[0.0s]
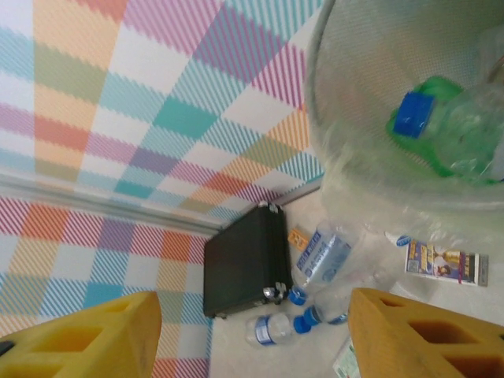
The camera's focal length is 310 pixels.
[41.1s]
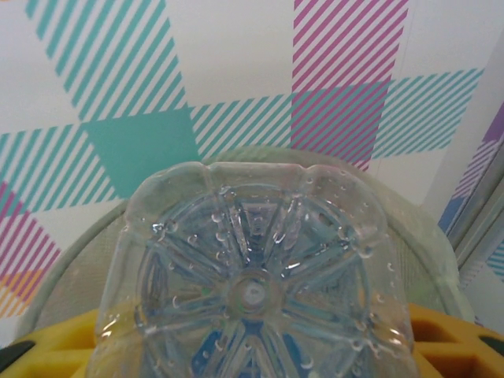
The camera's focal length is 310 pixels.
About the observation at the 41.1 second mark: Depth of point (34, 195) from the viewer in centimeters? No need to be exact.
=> 29
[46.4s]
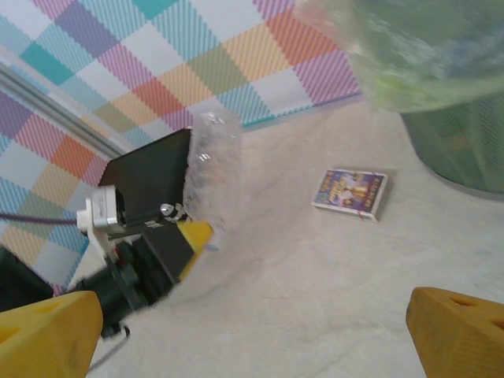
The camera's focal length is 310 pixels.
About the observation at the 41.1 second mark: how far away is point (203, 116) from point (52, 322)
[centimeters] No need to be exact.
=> 18
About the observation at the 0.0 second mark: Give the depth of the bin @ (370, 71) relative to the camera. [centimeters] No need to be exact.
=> 27
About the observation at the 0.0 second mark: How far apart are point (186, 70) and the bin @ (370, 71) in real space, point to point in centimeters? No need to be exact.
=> 25
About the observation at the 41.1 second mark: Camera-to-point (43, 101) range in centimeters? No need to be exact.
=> 23
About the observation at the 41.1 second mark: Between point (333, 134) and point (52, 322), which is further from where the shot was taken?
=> point (333, 134)
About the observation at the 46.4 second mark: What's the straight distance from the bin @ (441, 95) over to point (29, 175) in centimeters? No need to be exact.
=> 84
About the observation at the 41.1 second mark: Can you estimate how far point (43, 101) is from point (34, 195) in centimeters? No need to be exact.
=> 10
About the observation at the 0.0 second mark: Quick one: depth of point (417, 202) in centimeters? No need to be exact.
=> 15
